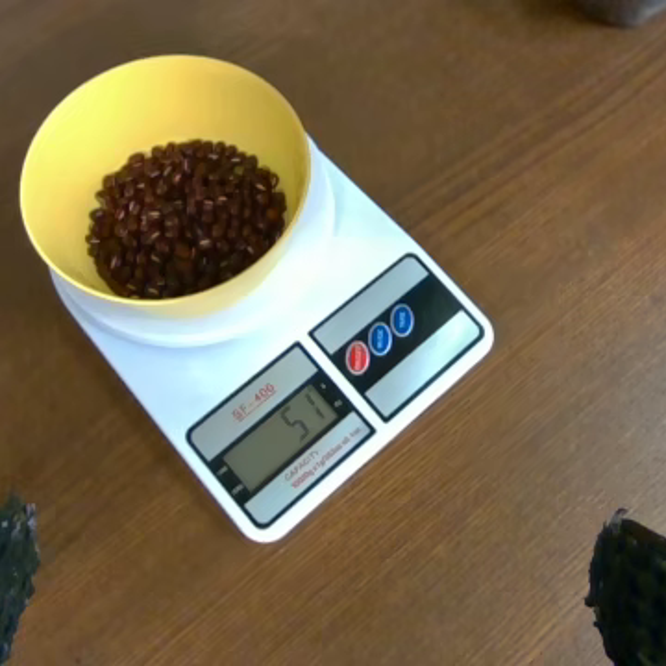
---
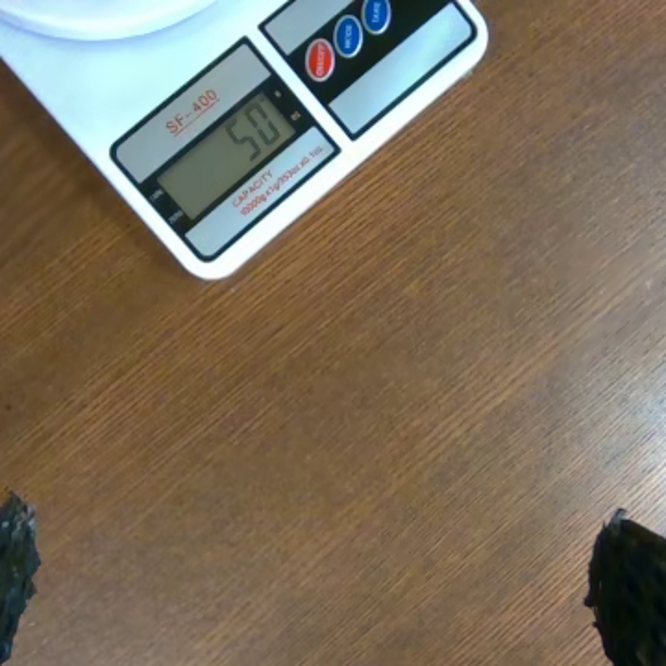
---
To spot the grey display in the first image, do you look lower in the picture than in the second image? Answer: yes
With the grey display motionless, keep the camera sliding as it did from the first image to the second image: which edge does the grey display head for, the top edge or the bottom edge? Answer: the top edge
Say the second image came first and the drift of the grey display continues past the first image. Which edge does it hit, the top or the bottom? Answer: the bottom
